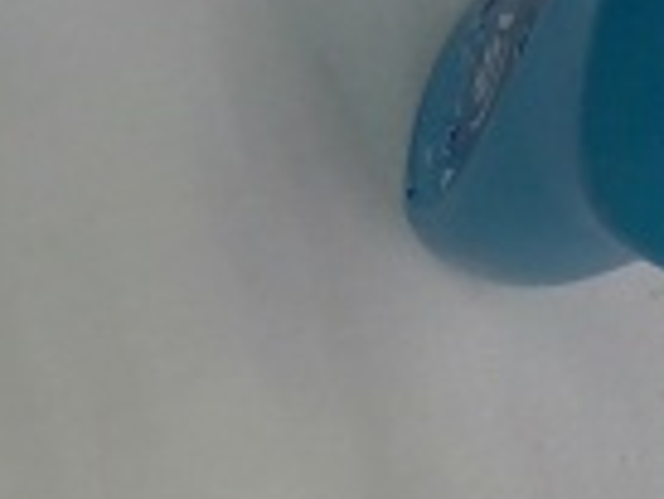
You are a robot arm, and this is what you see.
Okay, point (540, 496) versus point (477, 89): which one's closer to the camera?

Point (477, 89).

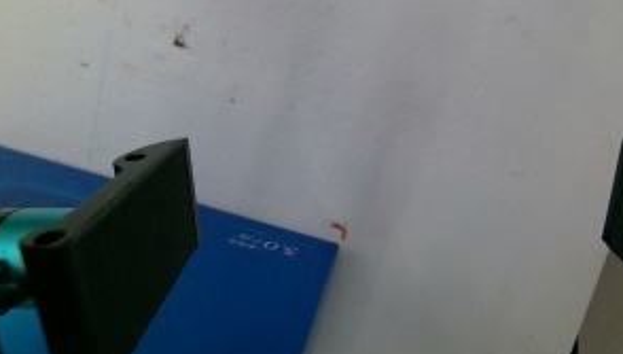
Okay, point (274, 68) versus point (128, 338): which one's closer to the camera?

Point (128, 338).

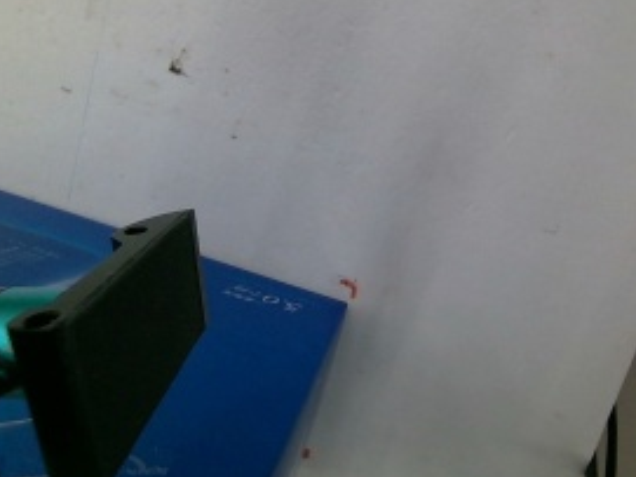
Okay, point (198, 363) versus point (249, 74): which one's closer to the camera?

Point (198, 363).

